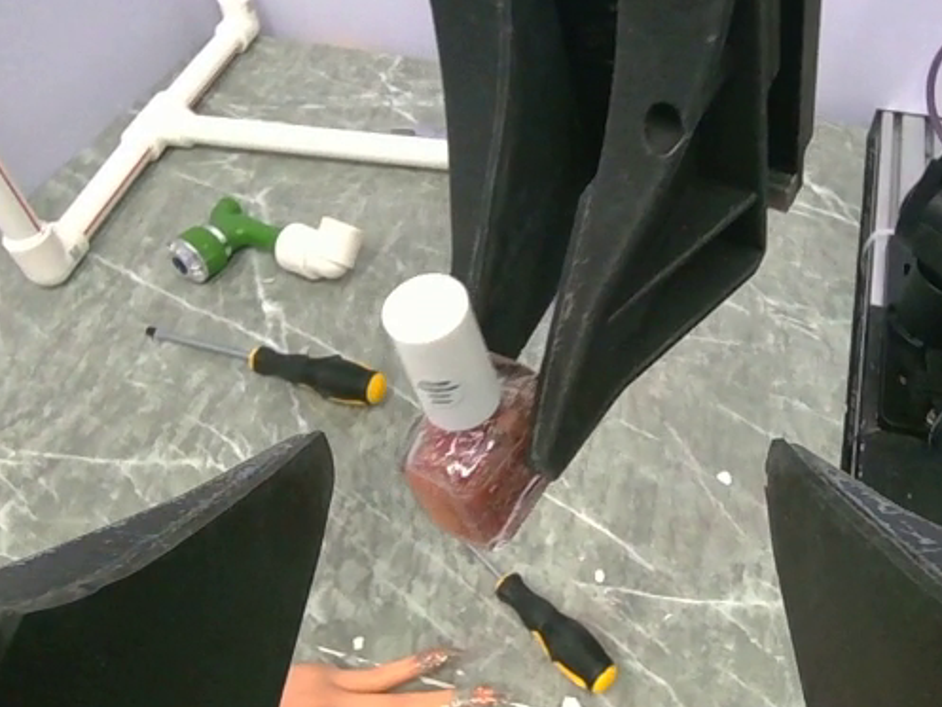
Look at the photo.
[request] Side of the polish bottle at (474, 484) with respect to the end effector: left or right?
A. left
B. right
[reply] A
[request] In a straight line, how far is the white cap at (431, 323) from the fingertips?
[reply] 0.032m
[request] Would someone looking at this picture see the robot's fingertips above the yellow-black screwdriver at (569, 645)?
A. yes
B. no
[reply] A
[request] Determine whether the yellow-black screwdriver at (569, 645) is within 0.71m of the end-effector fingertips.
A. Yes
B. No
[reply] A
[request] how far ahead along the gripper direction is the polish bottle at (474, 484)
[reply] 0.007m
